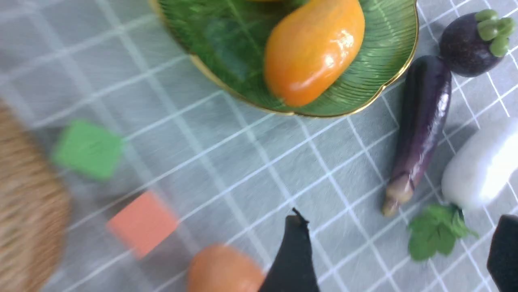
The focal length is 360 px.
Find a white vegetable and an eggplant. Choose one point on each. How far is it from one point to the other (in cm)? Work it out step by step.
White vegetable: pixel (480, 167), depth: about 37.6 cm
Eggplant: pixel (427, 92), depth: about 38.1 cm
Difference in the image plane: about 9.4 cm
Depth difference = 38.1 - 37.6 = 0.5 cm
Distance = sqrt(difference in the image plane^2 + depth difference^2) = sqrt(9.4^2 + 0.5^2) = 9.4 cm
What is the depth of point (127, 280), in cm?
31.2
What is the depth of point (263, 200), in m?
0.356
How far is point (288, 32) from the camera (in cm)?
29.9
